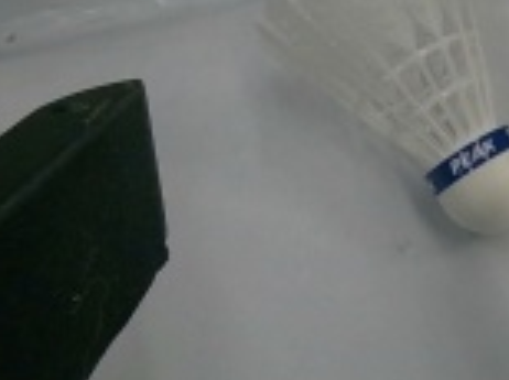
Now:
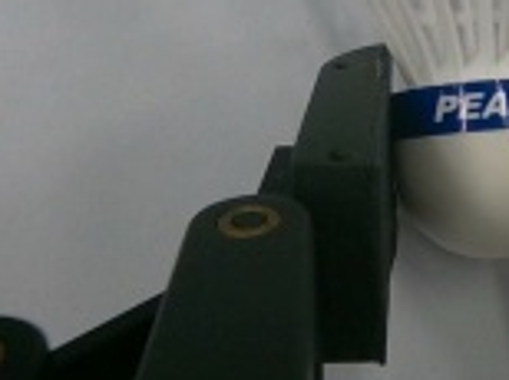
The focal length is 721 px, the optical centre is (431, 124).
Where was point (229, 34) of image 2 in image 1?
[299, 148]
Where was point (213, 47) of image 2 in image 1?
[291, 157]
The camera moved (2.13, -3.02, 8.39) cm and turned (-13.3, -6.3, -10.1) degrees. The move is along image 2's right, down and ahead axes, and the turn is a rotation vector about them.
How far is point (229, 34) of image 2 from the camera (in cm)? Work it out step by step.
In image 1: (299, 148)
Lens distortion: small
With the camera's turn undone = (299, 148) rotated by (13.3, 6.3, 10.1) degrees = (390, -37)
Disparity in x = 390 − 229 = 161 px
Pixels from centre = 390 − 431 = -41 px
Depth = (focal length × move right − pixels from centre × move ahead) ÷ disparity = (721 × 2.13 − (-41) × 8.39) ÷ 161 = (1535.73 − (-343.99)) ÷ 161 = 1879.72 ÷ 161 = 11.7 cm
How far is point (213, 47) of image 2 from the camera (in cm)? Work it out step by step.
In image 1: (291, 157)
Lens distortion: small
With the camera's turn undone = (291, 157) rotated by (13.3, 6.3, 10.1) degrees = (381, -29)
Disparity in x = 381 − 213 = 168 px
Pixels from centre = 381 − 431 = -50 px
Depth = (focal length × move right − pixels from centre × move ahead) ÷ disparity = (721 × 2.13 − (-50) × 8.39) ÷ 168 = (1535.73 − (-419.5)) ÷ 168 = 1955.23 ÷ 168 = 11.6 cm
